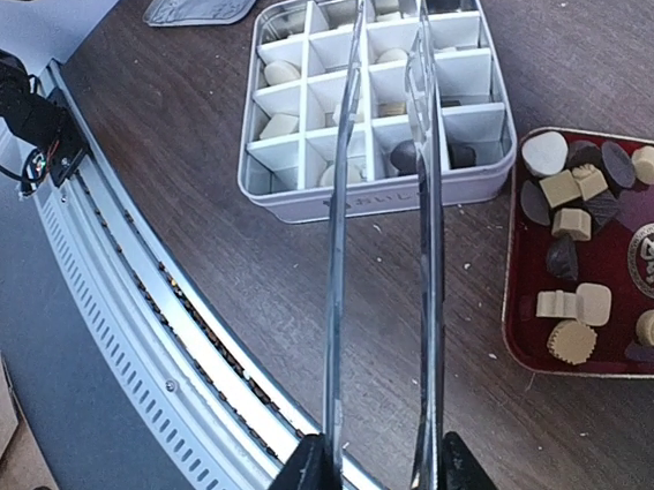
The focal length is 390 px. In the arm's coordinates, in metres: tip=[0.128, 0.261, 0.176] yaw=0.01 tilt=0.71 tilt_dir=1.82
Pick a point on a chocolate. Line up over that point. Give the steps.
Chocolate: at (562, 265)
Where the gripper would land: (431, 385)
Gap right in the picture ≈ 0.089 m
Gap up in the picture ≈ 0.071 m
Picture right, in the arm's axes = (cos(yaw), sin(yaw)) = (cos(0.01), sin(0.01)) = (1.000, 0.010)
Picture up, in the arm's axes = (-sin(yaw), cos(yaw)) = (-0.010, 1.000)
Move = gap right * picture right + gap up * picture up = 0.089 * (1.000, 0.010) + 0.071 * (-0.010, 1.000) = (0.088, 0.072) m
New position = tip + move = (0.128, 0.261) + (0.088, 0.072) = (0.216, 0.333) m
Length of the move = sqrt(0.088^2 + 0.072^2) = 0.114 m
Lined up before the move (within 0.02 m)? 0.114 >= 0.02, so no
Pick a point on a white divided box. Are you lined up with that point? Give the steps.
White divided box: at (295, 23)
Where the gripper would land: (431, 385)
Gap right in the picture ≈ -0.094 m
Gap up in the picture ≈ 0.294 m
Picture right, in the arm's axes = (cos(yaw), sin(yaw)) = (cos(0.01), sin(0.01)) = (1.000, 0.010)
Picture up, in the arm's axes = (-sin(yaw), cos(yaw)) = (-0.010, 1.000)
Move = gap right * picture right + gap up * picture up = -0.094 * (1.000, 0.010) + 0.294 * (-0.010, 1.000) = (-0.097, 0.293) m
New position = tip + move = (0.128, 0.261) + (-0.097, 0.293) = (0.031, 0.554) m
Length of the move = sqrt((-0.097)^2 + 0.293^2) = 0.309 m
Lined up (within 0.02 m)? 0.309 >= 0.02, so no
